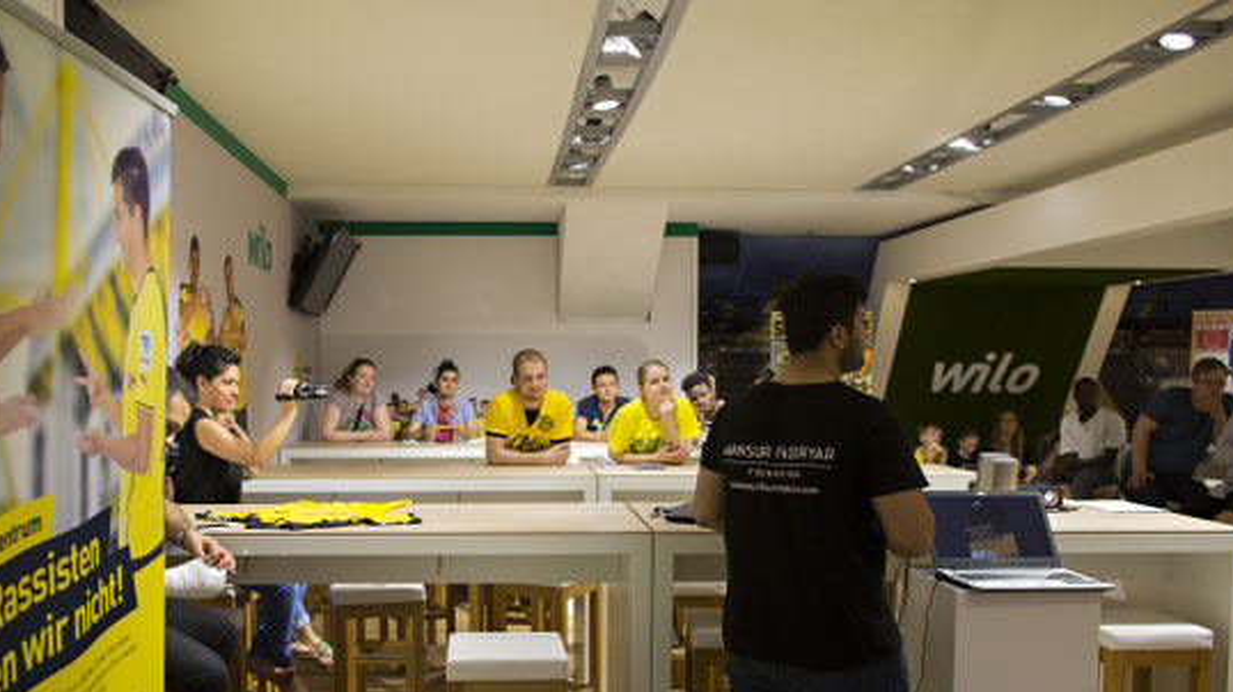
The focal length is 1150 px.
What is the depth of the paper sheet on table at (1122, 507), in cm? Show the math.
Edges: (1063, 502), (1169, 510)
True size ≈ 35.1 cm
Size in the image = √((1169 − 1063)² + (510 − 502)²) = 106 px
Depth = focal length × true size / size in the image = 1150 × 35.1 / 106 = 380.8 cm
